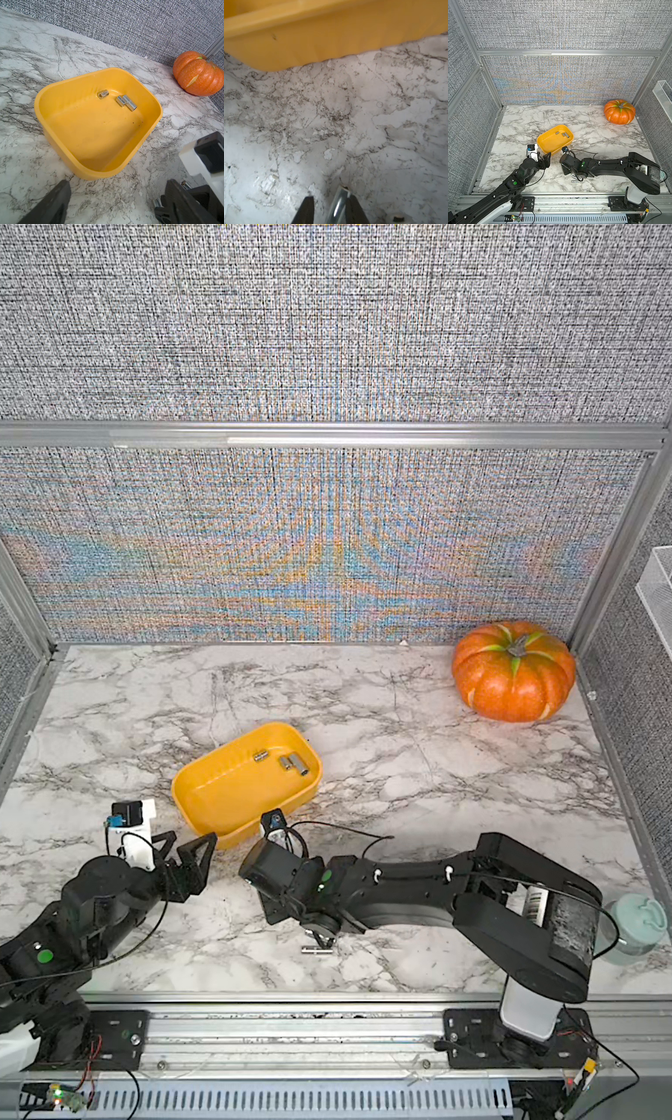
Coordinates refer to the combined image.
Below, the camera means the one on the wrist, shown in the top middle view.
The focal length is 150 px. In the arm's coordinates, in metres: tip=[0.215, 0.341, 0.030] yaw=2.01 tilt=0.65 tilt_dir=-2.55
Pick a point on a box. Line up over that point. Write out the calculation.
Box: at (329, 40)
Going straight down, the gripper lands at: (332, 199)
Error right in the picture ≈ 0.001 m
Error up in the picture ≈ 0.097 m
Picture right, in the arm's axes = (cos(yaw), sin(yaw)) = (cos(2.01), sin(2.01)) = (-0.425, 0.905)
Picture up, in the arm's axes = (-sin(yaw), cos(yaw)) = (-0.905, -0.425)
Move = error right × picture right + error up × picture up = 0.001 × (-0.425, 0.905) + 0.097 × (-0.905, -0.425) = (-0.088, -0.040) m
Goal = tip + move = (0.215, 0.341) + (-0.088, -0.040) = (0.127, 0.301) m
Distance to move = √((-0.088)² + (-0.040)²) = 0.097 m
Already lined up (within 0.02 m)? 0.097 ≥ 0.02, so no
